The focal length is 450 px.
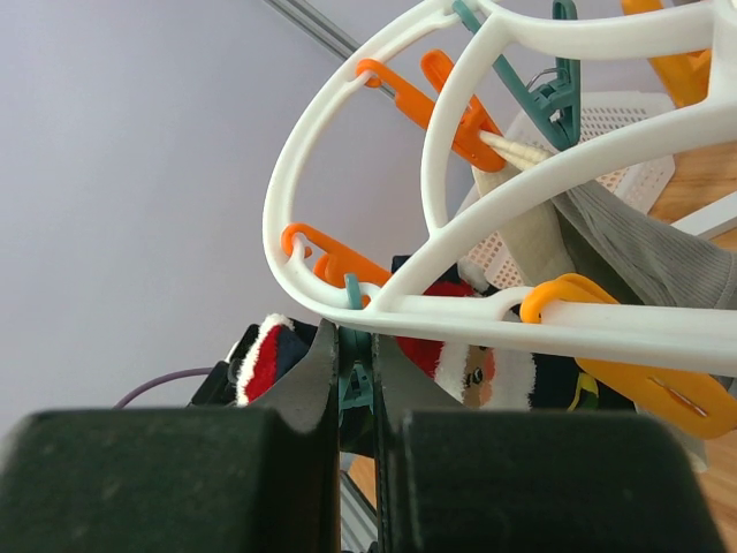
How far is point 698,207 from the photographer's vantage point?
0.518 m

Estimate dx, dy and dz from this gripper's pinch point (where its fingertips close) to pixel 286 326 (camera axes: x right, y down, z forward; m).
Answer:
(-0.036, 0.005, 0.067)

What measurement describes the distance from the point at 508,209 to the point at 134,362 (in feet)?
2.482

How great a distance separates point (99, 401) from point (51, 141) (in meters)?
0.405

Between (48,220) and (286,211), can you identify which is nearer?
(286,211)

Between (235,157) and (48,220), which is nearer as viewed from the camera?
(48,220)

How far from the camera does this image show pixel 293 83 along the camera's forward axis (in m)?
0.788

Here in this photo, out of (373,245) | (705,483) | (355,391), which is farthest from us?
(373,245)

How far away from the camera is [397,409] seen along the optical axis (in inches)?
3.14

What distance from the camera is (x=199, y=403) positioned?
30.9cm

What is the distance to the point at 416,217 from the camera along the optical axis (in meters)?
0.925

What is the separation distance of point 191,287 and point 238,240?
112 mm

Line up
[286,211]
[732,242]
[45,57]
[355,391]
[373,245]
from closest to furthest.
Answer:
[355,391] < [286,211] < [732,242] < [45,57] < [373,245]

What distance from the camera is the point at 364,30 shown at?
2.477 feet

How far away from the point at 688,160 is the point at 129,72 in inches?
31.31

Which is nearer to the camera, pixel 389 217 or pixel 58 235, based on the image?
pixel 58 235

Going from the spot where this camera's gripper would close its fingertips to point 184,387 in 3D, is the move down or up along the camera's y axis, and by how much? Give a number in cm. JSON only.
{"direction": "down", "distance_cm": 17.6}

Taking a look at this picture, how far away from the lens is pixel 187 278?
0.746 metres

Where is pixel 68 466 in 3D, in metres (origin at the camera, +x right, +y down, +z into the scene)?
(-0.022, 0.014, 0.033)

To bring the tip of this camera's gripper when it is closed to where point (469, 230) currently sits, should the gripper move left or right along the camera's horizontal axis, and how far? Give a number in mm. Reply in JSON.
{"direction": "right", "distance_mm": 28}

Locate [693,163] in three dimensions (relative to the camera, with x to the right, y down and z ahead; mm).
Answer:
(409, -138, 544)

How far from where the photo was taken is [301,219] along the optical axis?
0.822 metres

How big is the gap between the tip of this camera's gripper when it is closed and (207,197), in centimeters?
66.9

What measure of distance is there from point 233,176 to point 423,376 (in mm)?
729

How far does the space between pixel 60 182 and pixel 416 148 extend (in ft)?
2.053

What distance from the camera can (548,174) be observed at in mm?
103

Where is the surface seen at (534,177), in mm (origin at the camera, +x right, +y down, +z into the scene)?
(40, -23, 104)
